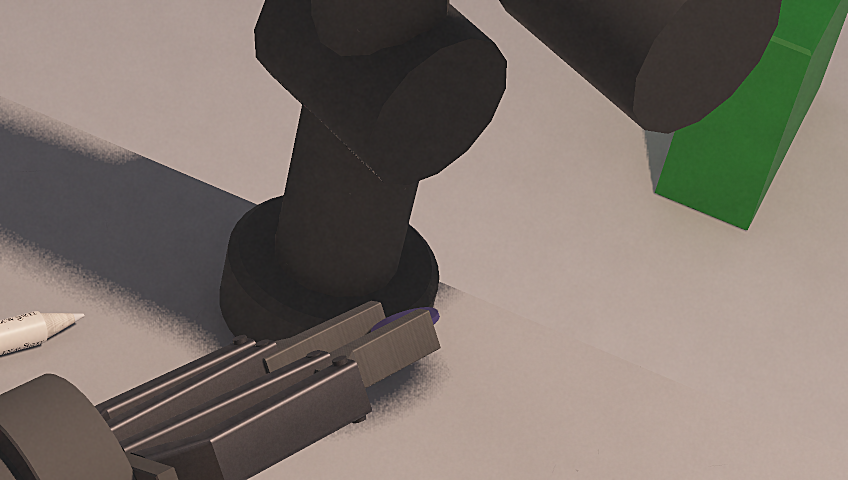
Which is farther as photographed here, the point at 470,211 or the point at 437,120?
the point at 470,211

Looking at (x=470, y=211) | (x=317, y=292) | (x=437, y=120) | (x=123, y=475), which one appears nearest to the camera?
(x=123, y=475)

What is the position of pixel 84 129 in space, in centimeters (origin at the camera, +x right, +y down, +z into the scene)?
(-35.5, -11.6, 255.0)

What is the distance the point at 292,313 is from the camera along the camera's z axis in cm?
100.7

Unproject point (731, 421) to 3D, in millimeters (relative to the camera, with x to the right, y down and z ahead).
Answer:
(134, 79, 1059)

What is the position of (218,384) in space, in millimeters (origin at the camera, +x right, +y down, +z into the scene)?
(-62, 43, 733)

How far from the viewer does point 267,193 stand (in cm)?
252.8

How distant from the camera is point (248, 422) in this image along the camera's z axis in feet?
2.243

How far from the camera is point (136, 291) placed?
1.049 m

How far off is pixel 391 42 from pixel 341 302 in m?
0.136

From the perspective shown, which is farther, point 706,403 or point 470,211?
point 470,211

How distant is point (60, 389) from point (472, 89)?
12.49 inches

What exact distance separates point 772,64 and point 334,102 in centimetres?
161.3

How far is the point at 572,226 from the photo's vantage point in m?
2.584

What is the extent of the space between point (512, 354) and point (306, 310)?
0.348 ft

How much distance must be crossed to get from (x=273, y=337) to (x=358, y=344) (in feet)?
0.962

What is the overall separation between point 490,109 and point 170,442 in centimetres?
32.6

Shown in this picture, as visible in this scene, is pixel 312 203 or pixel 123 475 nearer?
pixel 123 475

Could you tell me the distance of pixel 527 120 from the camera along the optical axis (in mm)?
2710

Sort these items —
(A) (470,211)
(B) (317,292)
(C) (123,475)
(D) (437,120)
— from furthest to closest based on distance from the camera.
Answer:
(A) (470,211) > (B) (317,292) > (D) (437,120) > (C) (123,475)

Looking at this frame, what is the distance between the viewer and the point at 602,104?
2.761 meters

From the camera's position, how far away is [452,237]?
253.2 cm

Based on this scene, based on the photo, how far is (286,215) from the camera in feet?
3.321
